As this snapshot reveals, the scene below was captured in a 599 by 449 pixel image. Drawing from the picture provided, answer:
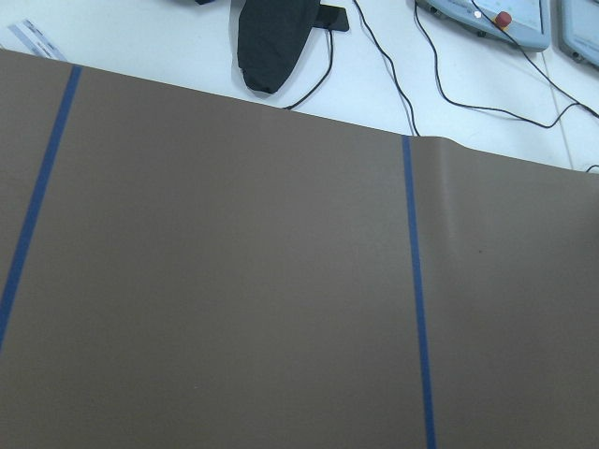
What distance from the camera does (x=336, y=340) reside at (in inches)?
17.37

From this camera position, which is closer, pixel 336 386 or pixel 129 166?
pixel 336 386

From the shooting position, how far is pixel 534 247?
542mm

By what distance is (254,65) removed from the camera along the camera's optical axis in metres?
0.615

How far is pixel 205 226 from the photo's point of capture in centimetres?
45.6

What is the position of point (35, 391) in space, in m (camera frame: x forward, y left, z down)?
(0.366, 0.224, 0.140)

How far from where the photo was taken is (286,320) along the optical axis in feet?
1.436

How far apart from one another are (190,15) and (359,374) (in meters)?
0.544

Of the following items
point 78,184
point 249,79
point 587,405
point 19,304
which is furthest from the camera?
point 249,79

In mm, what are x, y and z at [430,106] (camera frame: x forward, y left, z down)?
(706, -214, -195)

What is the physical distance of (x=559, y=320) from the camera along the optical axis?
1.674ft

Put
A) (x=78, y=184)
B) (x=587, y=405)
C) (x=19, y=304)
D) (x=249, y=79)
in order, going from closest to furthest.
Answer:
(x=19, y=304)
(x=78, y=184)
(x=587, y=405)
(x=249, y=79)

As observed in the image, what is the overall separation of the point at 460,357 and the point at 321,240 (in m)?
0.193

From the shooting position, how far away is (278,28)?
24.91 inches

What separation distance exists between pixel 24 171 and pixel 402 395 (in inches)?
17.33

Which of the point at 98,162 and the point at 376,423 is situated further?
the point at 98,162

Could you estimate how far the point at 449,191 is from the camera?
0.544 metres

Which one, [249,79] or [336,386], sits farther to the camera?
[249,79]

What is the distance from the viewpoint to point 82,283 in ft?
1.335

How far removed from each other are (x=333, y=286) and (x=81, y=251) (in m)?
0.253

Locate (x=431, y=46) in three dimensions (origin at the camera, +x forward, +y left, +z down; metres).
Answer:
(0.759, -0.231, -0.315)

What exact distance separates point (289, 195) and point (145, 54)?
30.3 centimetres

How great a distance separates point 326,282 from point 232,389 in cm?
14.2
